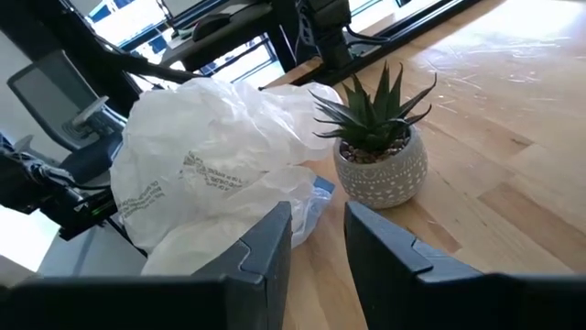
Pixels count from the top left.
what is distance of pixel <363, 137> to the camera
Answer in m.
Looks like 0.280 metres.
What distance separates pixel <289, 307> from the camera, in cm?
Around 28.1 centimetres.
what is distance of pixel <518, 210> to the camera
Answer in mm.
Roughly 254 millimetres.
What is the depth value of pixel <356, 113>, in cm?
Depth: 29.2 centimetres.
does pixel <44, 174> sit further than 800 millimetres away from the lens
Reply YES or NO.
NO
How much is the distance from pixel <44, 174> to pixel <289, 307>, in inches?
It comes to 19.9 inches.
